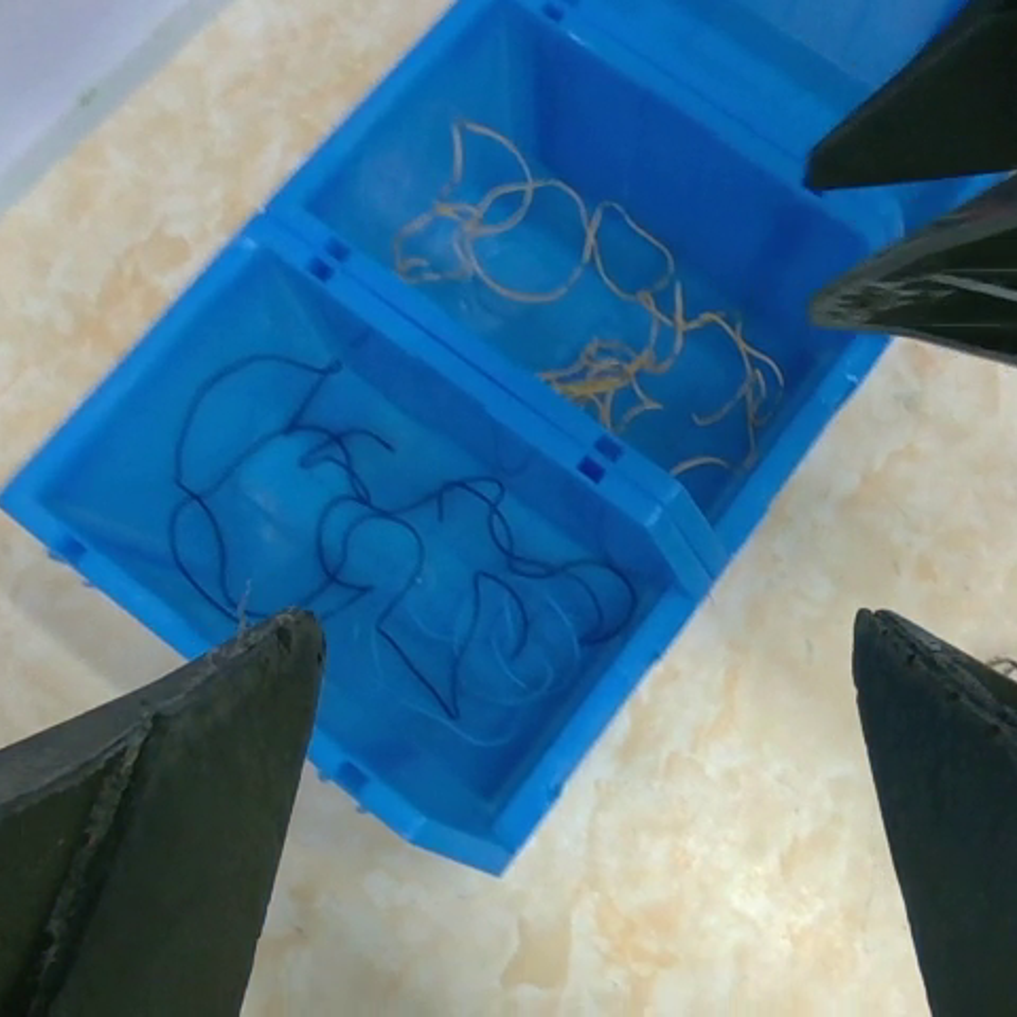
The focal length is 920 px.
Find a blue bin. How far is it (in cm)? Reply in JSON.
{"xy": [340, 456], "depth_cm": 45.7}
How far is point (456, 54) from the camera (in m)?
0.392
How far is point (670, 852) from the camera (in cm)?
42.7
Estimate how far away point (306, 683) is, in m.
0.140
